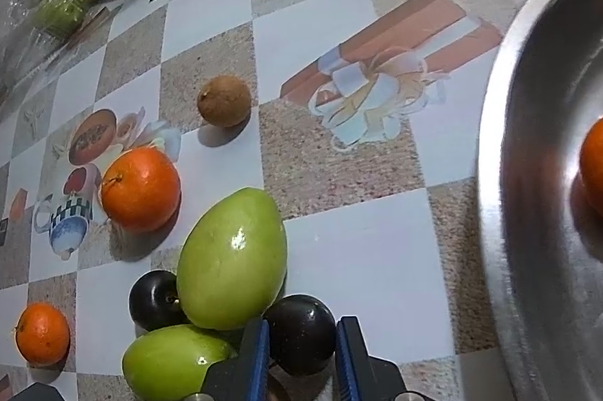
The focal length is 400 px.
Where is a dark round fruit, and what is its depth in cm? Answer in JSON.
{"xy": [300, 320], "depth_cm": 12.2}
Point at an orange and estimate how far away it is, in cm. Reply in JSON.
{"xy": [139, 184], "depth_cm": 16.4}
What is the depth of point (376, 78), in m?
0.16
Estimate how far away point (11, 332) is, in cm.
23.5
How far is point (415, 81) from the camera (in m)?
0.15
